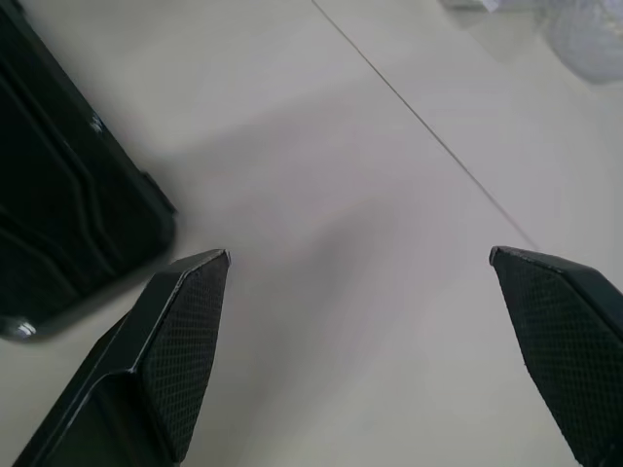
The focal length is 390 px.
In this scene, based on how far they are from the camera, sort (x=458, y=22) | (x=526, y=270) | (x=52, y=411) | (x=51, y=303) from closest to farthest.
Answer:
(x=52, y=411) < (x=526, y=270) < (x=51, y=303) < (x=458, y=22)

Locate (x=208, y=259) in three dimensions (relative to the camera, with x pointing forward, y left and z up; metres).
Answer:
(0.087, 0.022, -0.006)

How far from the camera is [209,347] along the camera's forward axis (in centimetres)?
8.5

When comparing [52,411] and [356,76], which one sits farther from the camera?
[356,76]

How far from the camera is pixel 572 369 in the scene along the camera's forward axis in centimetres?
6.9

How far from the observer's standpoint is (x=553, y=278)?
0.075m

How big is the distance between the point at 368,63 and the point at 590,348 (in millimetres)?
288

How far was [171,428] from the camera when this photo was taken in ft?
0.211

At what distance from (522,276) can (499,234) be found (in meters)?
0.209

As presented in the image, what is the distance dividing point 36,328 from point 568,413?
0.582ft

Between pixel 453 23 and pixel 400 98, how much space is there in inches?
5.50

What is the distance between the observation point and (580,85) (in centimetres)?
42.3

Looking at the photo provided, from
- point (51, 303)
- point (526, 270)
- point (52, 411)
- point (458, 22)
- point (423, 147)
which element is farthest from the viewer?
point (458, 22)

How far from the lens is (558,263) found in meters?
0.078

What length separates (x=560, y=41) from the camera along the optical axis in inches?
16.26

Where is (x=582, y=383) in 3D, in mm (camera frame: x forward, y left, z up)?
(66, -48, -26)

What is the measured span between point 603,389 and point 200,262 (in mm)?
77

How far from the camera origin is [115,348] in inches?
2.33

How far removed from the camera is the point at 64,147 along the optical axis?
0.176 m

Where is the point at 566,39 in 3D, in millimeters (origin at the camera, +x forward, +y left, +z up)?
(410, -280, 210)

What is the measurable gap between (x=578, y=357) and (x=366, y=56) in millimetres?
292

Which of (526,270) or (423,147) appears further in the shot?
(423,147)

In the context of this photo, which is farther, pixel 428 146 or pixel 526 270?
pixel 428 146
